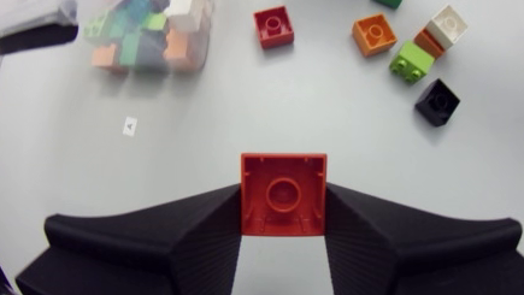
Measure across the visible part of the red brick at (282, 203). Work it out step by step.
True size ≈ 3.2 cm
Edges: (282, 236), (283, 154)
Size in pixels = √((283 − 282)² + (236 − 154)²) = 82 px
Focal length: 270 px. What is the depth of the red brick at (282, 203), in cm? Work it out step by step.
Depth = focal length × true size ÷ size in pixels = 270 × 3.2 ÷ 82 = 10.5 cm
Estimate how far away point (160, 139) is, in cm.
24.7
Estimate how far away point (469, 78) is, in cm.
24.3
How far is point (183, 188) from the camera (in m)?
0.24
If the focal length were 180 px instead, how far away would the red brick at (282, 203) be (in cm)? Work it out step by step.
Depth = focal length × true size ÷ size in pixels = 180 × 3.2 ÷ 82 = 7.0 cm
